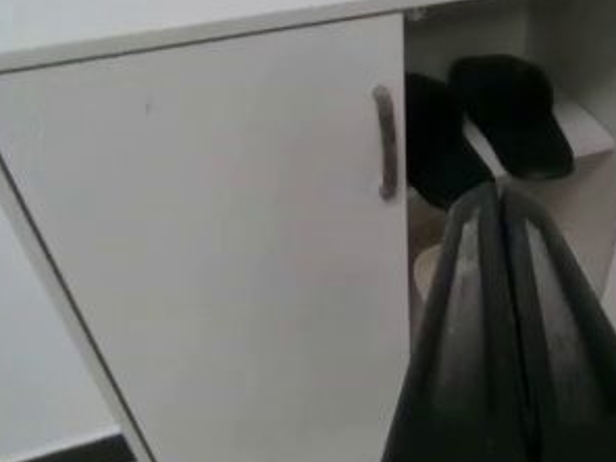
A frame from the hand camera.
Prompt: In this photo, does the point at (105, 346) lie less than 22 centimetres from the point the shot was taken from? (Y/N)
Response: N

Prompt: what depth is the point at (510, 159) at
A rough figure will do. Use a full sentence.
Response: The point at (510, 159) lies at roughly 62 centimetres from the camera.

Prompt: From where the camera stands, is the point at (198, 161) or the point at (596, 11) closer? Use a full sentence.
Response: When the point at (198, 161) and the point at (596, 11) are compared by distance to the camera, the closer is the point at (198, 161).

